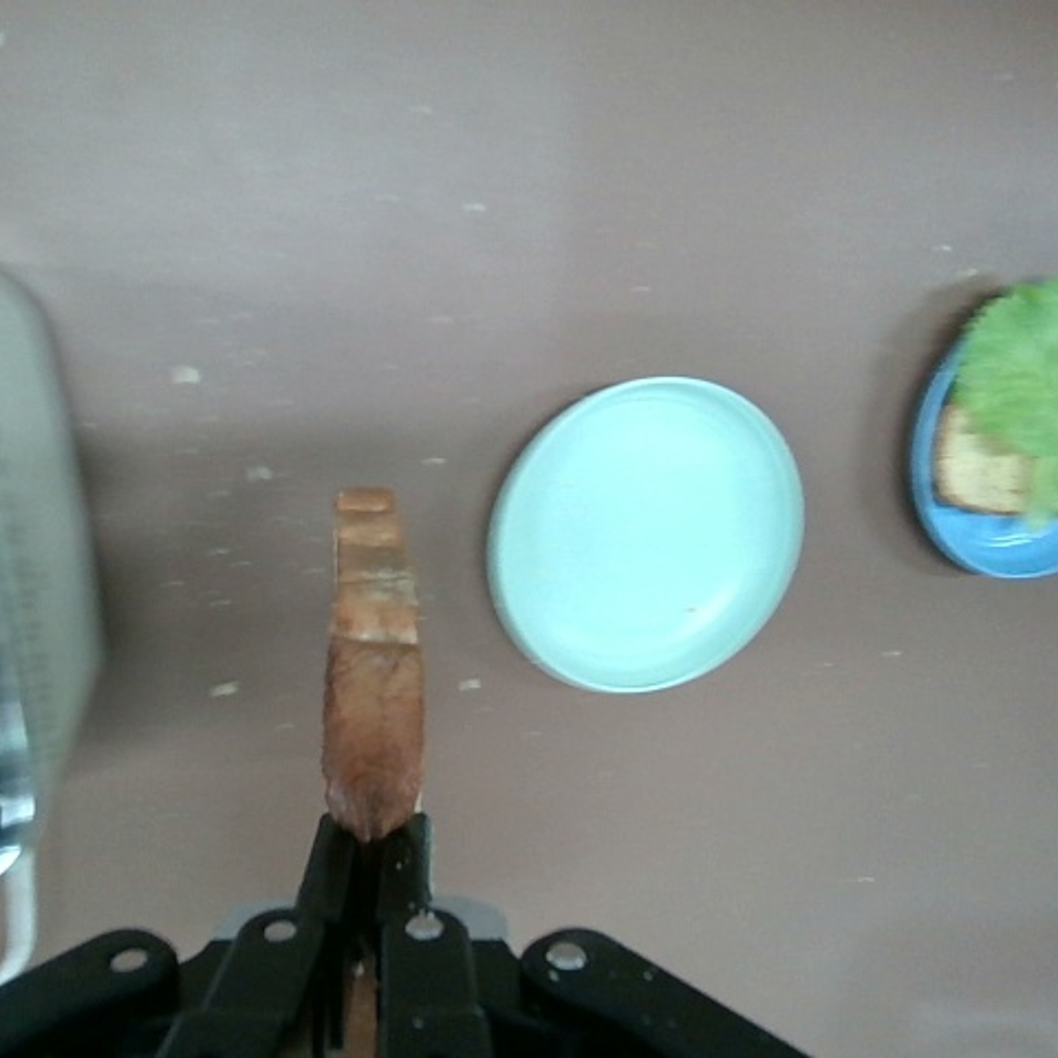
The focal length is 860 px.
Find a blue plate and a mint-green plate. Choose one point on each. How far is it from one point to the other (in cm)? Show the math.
Blue plate: pixel (995, 545), depth ~ 58.3 cm
Mint-green plate: pixel (651, 512), depth ~ 53.0 cm
Difference across the image ~ 25.3 cm
Depth difference = 58.3 - 53.0 = 5.3 cm
Total distance = sqrt(difference across the image**2 + depth difference**2) = sqrt(25.3**2 + 5.3**2) = 25.8 cm
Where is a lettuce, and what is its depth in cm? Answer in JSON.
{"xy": [1043, 351], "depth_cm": 52.2}
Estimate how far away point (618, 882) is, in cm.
60.9
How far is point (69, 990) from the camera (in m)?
0.102
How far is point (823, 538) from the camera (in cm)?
57.0
